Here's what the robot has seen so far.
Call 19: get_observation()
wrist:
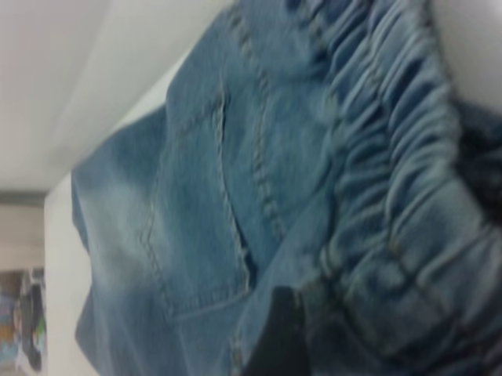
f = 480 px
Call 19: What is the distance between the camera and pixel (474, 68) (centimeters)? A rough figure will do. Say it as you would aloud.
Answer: Fourteen centimetres.
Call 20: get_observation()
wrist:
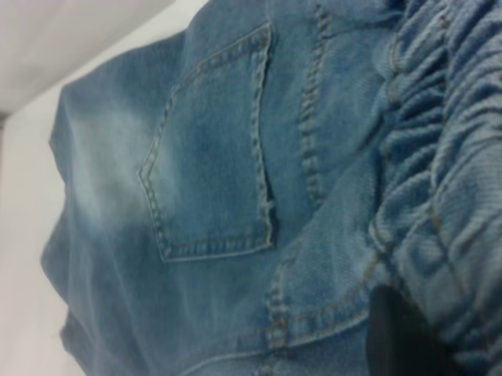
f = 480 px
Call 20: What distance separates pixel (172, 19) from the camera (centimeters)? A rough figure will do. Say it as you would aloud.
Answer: Thirty-eight centimetres.
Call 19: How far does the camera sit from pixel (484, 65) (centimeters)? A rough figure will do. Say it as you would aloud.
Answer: Fourteen centimetres.
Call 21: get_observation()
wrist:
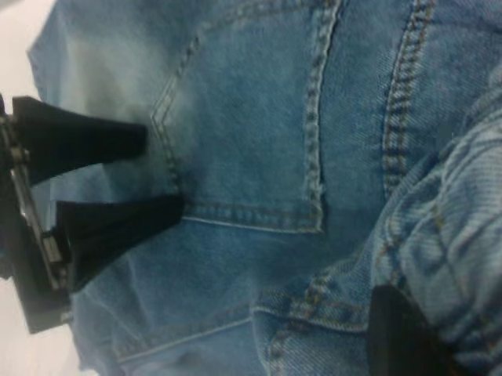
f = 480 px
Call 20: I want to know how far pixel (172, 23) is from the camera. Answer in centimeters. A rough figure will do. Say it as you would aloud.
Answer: Thirty-eight centimetres.
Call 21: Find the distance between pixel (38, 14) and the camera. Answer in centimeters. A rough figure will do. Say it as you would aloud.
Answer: Fifty-one centimetres.
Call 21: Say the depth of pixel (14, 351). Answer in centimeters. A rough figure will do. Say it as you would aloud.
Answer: Fifty-four centimetres.
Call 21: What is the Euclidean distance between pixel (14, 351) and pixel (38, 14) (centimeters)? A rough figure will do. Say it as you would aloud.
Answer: Thirty-seven centimetres.
